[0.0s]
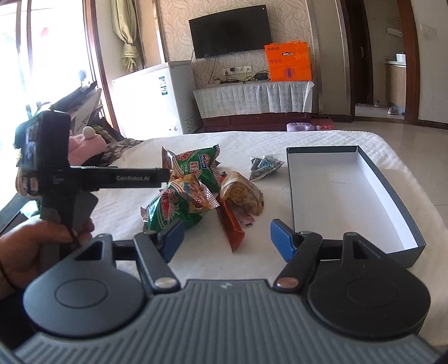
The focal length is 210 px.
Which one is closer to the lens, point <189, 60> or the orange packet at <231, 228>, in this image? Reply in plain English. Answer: In this photo, of point <189, 60> and the orange packet at <231, 228>, the one closer to the camera is the orange packet at <231, 228>.
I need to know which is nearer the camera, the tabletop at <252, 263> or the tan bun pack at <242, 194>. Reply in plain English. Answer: Comparing the tabletop at <252, 263> with the tan bun pack at <242, 194>, the nearer to the camera is the tabletop.
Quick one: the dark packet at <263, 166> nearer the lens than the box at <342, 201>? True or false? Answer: False
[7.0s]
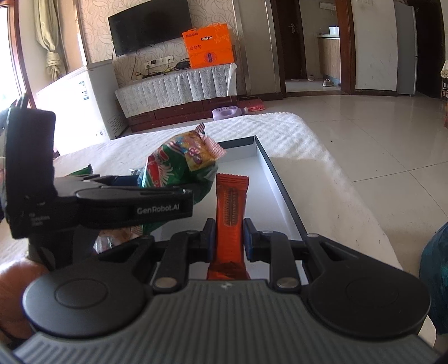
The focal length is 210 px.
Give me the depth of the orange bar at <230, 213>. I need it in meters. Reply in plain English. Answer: From the lens, the orange bar at <230, 213> is about 0.13 meters away.
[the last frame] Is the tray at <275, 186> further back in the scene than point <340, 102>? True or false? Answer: False
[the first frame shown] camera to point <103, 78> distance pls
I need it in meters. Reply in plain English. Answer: Measured from the camera, point <103, 78> is 2.05 meters away.
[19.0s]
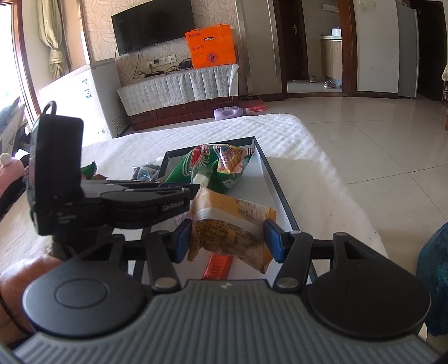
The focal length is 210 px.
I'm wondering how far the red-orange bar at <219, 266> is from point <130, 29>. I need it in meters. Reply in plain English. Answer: A straight line from point <130, 29> to the red-orange bar at <219, 266> would be 2.49 meters long.
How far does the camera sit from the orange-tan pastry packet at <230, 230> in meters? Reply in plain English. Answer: The camera is separated from the orange-tan pastry packet at <230, 230> by 0.12 meters.
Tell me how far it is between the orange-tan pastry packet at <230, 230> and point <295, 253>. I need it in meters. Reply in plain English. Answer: Measured point to point, the orange-tan pastry packet at <230, 230> and point <295, 253> are 0.05 meters apart.
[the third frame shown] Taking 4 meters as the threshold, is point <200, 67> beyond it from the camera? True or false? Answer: False
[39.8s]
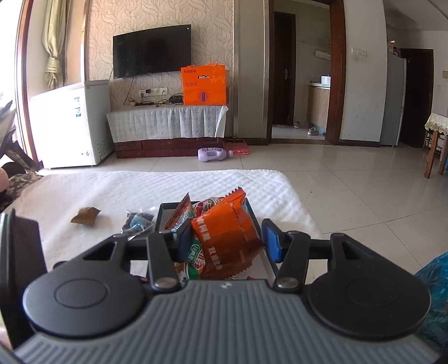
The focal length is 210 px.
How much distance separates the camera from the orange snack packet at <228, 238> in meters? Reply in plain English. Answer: Looking through the camera, the orange snack packet at <228, 238> is about 0.12 meters away.
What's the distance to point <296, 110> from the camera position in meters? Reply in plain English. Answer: The distance from the camera to point <296, 110> is 3.48 meters.
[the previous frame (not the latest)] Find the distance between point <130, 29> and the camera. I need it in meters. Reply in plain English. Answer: Measured from the camera, point <130, 29> is 1.71 meters away.
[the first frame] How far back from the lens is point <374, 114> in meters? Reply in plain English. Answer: Point <374, 114> has a depth from the camera of 2.23 meters.
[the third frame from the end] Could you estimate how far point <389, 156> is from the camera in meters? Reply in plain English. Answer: The picture puts point <389, 156> at a depth of 1.05 meters.
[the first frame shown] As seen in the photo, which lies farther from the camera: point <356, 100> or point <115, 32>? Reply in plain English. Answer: Between point <356, 100> and point <115, 32>, the one lying at greater depth is point <356, 100>.
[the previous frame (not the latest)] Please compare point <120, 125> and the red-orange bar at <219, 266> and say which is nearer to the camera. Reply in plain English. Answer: When point <120, 125> and the red-orange bar at <219, 266> are compared by distance to the camera, the closer is the red-orange bar at <219, 266>.
